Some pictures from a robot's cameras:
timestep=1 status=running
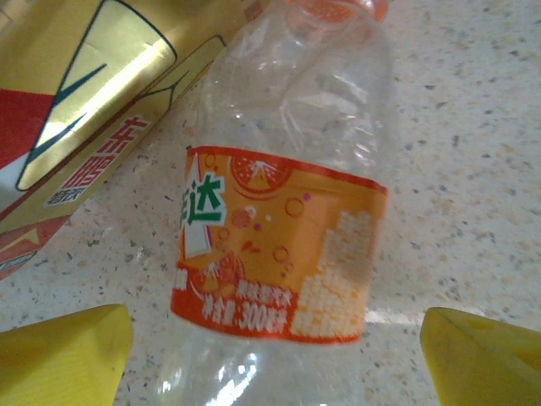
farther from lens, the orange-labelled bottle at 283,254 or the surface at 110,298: the surface at 110,298
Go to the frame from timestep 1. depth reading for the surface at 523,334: 7 cm
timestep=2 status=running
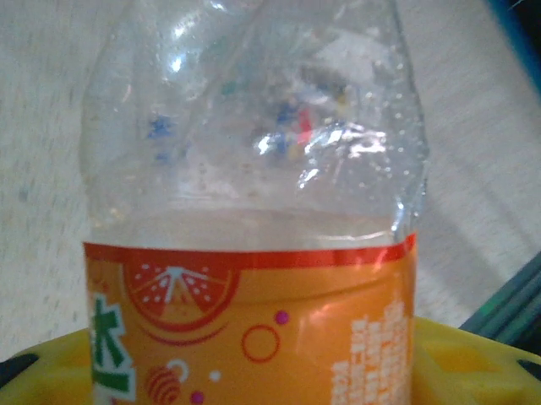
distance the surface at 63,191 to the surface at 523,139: 55 cm
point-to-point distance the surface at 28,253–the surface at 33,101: 11 cm
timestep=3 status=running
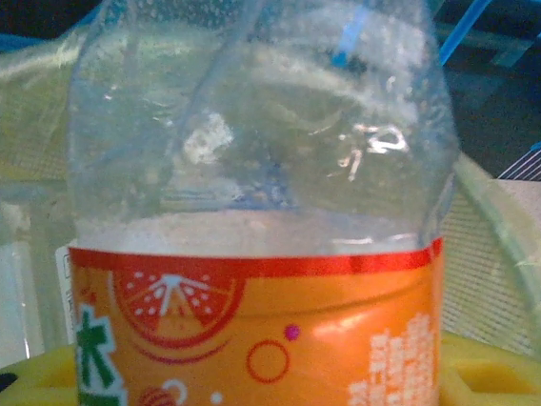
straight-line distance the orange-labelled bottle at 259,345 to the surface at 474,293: 18 cm
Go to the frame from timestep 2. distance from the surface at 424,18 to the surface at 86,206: 46 cm
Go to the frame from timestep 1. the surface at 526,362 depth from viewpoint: 7 cm
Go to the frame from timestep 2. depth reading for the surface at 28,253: 22 cm
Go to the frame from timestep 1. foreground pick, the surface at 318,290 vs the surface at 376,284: the surface at 318,290
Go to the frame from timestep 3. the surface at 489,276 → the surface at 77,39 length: 22 cm
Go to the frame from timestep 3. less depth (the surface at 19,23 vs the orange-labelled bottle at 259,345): the orange-labelled bottle at 259,345
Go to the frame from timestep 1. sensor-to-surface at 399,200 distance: 12 cm
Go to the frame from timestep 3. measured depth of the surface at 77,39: 16 cm
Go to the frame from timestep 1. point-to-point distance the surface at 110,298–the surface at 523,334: 14 cm
